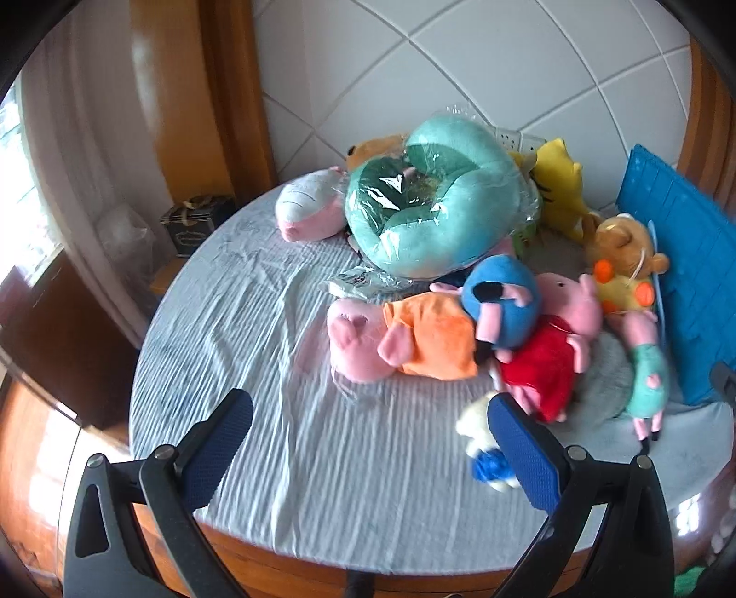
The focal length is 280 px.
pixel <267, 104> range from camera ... 26 inches
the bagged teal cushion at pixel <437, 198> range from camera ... 13 inches
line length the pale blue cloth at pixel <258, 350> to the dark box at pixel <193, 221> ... 23 inches
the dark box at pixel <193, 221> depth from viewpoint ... 28 inches
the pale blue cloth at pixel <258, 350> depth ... 15 inches
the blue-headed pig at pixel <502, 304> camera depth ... 10 inches
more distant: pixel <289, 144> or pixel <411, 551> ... Pixel <289, 144>
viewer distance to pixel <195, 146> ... 25 inches
